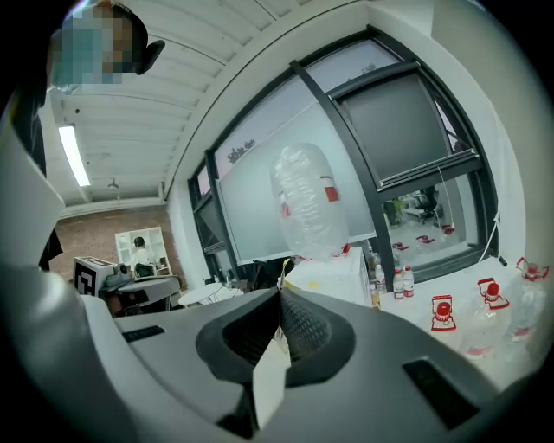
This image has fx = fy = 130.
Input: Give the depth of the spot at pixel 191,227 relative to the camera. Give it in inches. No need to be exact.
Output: Approx. 96 inches.
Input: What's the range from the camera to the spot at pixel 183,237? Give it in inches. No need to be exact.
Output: Approx. 92 inches.
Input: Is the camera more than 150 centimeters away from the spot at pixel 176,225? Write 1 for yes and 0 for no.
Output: 1
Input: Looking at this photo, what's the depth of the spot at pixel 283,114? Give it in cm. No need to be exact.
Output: Approx. 121 centimeters.
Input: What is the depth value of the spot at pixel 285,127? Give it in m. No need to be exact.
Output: Approx. 1.22 meters.
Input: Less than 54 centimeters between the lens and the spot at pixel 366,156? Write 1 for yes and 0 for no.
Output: 0
